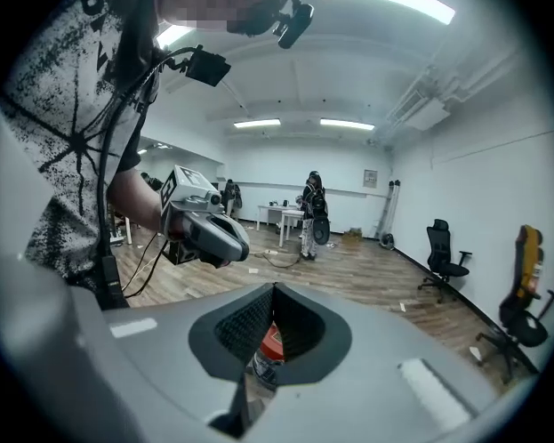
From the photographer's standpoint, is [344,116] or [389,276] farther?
[344,116]

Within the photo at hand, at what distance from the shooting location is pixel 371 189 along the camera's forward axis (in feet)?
11.238

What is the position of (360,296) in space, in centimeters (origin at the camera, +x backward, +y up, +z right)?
(-136.8, -91.6, 101.4)

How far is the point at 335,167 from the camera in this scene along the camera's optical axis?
11.479ft

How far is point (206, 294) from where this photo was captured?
1.110 meters

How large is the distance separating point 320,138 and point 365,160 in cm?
146.8

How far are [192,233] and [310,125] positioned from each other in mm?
3748

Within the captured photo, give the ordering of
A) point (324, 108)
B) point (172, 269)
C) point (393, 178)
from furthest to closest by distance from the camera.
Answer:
point (393, 178) > point (324, 108) > point (172, 269)

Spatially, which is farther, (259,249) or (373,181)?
(373,181)

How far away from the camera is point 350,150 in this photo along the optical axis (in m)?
3.349

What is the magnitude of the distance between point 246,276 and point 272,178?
2.934 metres

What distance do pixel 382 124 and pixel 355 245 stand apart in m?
3.058

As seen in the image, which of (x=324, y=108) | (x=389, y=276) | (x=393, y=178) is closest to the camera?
(x=389, y=276)

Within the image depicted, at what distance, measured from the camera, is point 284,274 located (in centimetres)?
167.6

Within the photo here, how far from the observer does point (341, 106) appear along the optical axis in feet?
6.771

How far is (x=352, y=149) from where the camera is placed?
332.6cm

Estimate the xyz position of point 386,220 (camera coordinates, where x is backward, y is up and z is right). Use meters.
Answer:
(-3.389, 0.024, 3.268)

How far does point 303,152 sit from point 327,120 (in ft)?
3.800

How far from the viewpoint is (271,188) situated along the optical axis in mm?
3780

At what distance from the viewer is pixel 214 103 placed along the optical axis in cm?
222.2

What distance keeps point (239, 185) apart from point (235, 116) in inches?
75.52

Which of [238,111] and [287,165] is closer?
[238,111]

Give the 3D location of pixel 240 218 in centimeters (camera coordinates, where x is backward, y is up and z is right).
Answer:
(-398.4, 9.3, -110.3)
